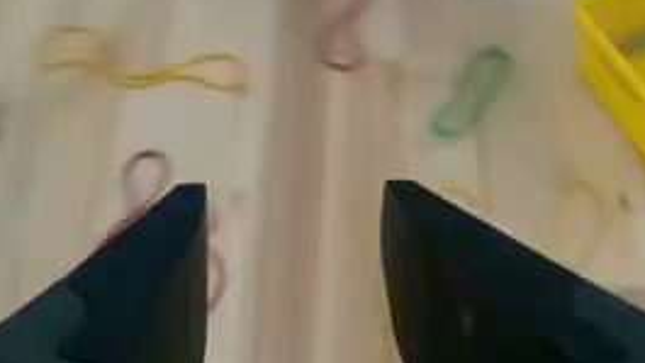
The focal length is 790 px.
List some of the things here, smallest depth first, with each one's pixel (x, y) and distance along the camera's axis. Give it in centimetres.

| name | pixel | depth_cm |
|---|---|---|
| yellow rubber band | [570, 186] | 44.5 |
| green rubber band | [485, 74] | 49.6 |
| yellow rubber band | [103, 59] | 53.1 |

